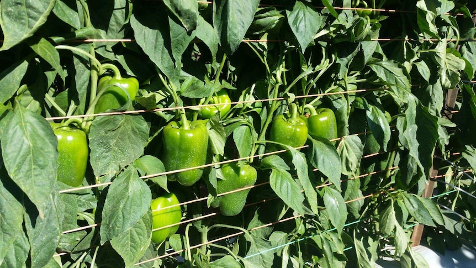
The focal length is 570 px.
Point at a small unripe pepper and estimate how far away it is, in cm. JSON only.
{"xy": [185, 150], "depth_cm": 88.7}
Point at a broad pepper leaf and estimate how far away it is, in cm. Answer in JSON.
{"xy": [124, 204], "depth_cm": 83.6}
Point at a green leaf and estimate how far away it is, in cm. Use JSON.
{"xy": [419, 134], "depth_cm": 109.8}
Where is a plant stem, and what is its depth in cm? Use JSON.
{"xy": [80, 53], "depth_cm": 82.6}
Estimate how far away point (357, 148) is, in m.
1.107
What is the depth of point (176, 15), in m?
0.810
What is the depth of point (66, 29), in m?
0.810
